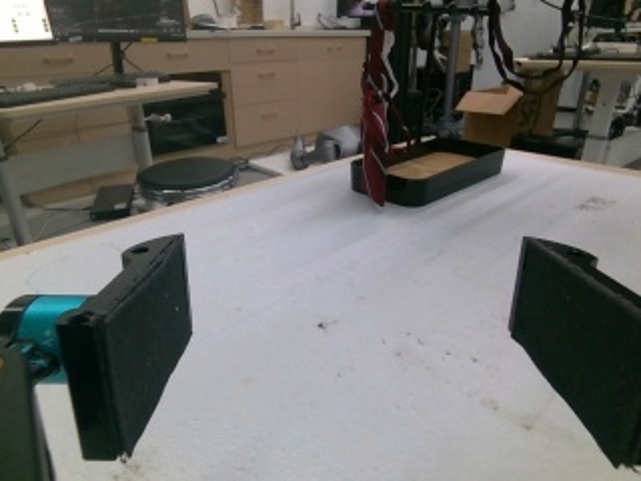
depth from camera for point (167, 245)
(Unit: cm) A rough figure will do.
10 cm
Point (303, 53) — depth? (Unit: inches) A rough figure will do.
118 in
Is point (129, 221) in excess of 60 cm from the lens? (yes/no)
no
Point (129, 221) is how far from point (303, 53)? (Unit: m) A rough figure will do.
2.87 m
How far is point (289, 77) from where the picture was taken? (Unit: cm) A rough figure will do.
298 cm
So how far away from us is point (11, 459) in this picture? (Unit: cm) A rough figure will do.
4 cm
